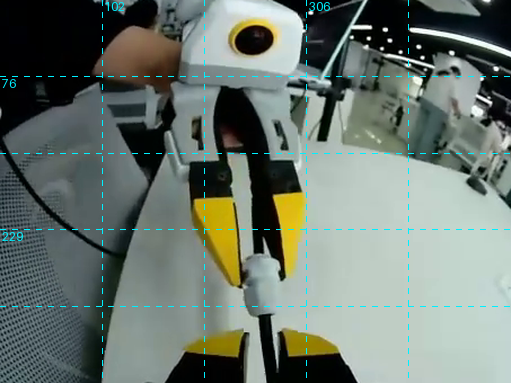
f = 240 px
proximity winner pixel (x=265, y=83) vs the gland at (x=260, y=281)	The gland at (x=260, y=281)
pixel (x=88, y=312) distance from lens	16.5 cm
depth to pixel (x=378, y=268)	25.9 cm
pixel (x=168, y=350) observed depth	15.5 cm
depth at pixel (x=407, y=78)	396.6 cm
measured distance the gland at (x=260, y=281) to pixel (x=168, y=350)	11.8 cm
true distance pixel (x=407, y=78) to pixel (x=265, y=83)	556.1 cm
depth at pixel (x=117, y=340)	15.0 cm
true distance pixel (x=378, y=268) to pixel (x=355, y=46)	583.9 cm
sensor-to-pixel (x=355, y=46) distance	443.2 cm
